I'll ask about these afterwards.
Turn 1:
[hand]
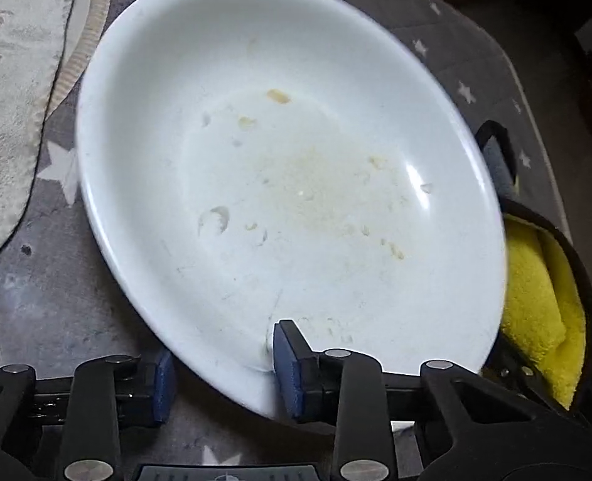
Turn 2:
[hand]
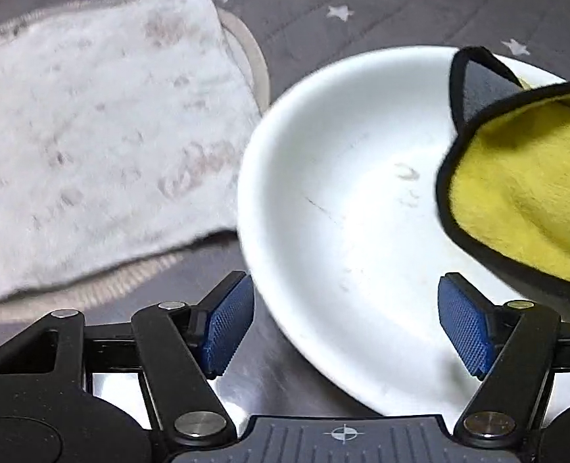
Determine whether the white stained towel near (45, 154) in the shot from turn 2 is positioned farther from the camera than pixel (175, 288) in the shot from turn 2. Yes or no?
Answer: Yes
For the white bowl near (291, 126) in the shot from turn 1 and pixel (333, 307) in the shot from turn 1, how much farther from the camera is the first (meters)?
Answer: 0.037 meters
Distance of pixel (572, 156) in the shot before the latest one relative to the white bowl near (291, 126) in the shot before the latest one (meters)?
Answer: 2.927 meters
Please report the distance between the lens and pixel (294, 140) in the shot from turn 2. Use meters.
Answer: 0.227 meters
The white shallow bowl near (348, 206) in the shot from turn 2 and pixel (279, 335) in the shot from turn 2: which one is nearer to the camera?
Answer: Pixel (279, 335) in the shot from turn 2
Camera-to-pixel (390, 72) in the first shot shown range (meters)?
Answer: 0.288 meters
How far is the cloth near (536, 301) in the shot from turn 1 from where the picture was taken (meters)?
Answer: 0.260 meters
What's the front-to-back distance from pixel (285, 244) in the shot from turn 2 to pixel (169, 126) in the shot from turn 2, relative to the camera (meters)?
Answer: 0.089 meters
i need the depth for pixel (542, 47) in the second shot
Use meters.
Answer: 0.344 meters
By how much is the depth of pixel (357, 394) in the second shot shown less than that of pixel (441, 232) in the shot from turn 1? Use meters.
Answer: 0.130 meters
